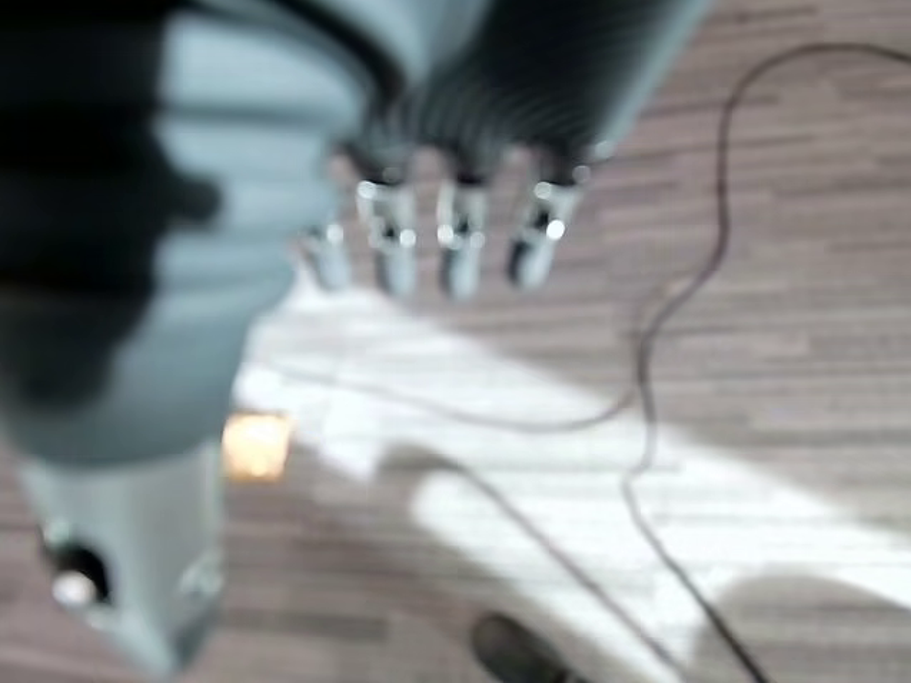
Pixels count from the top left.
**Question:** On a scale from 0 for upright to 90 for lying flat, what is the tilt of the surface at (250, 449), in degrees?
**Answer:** 78°.

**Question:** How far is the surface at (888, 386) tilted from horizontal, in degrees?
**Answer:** 0°.

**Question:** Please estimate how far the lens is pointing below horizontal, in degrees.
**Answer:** 58°.

